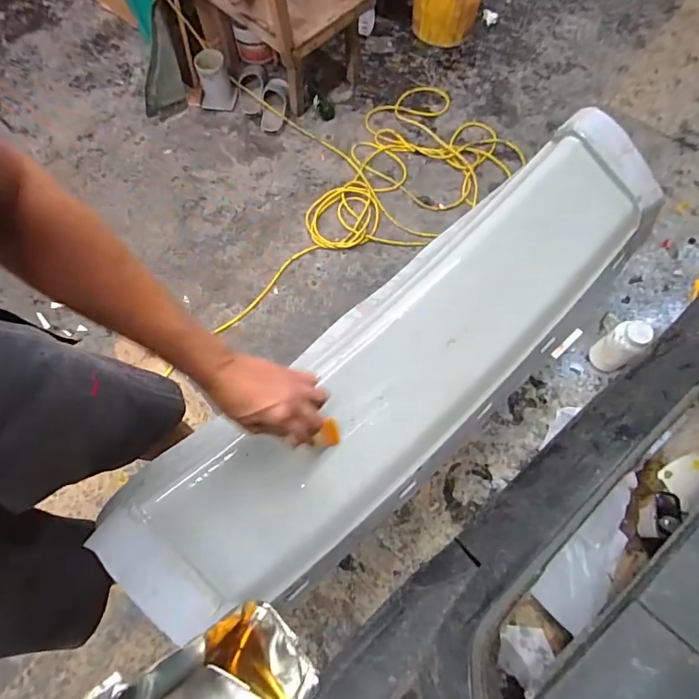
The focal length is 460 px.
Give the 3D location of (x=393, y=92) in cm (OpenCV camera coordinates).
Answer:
(17.1, -100.4, 178.7)

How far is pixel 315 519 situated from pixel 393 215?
1206 millimetres

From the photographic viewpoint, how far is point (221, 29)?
175.5cm

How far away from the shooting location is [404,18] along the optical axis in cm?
201.2

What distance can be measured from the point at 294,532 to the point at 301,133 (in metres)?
1.519

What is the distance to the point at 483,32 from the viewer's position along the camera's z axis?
189.1 centimetres

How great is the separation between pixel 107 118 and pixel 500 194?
170.0 cm

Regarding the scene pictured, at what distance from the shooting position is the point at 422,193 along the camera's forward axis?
158.5cm

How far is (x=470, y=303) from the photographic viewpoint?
0.697 m

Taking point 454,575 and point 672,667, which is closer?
point 672,667

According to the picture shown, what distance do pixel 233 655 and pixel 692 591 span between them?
2.122 feet

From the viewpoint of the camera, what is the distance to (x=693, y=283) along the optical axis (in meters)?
1.445

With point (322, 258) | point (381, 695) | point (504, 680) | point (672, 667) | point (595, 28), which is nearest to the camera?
point (672, 667)

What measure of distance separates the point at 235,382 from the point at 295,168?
1.353m

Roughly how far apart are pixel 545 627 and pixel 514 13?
224.5 cm

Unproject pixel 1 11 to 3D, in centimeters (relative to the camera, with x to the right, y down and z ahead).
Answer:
(-156.0, -151.4, 204.7)

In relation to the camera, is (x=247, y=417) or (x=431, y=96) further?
(x=431, y=96)

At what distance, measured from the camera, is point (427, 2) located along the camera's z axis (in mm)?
1796

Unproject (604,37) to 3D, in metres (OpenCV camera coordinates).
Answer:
(1.048, -1.281, 1.875)

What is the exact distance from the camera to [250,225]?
157.6 centimetres

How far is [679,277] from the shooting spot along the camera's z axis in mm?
1452

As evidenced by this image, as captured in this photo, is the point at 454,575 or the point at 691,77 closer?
the point at 454,575

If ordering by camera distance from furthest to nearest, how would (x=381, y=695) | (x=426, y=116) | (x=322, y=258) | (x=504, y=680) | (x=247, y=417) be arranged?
(x=426, y=116)
(x=322, y=258)
(x=504, y=680)
(x=381, y=695)
(x=247, y=417)
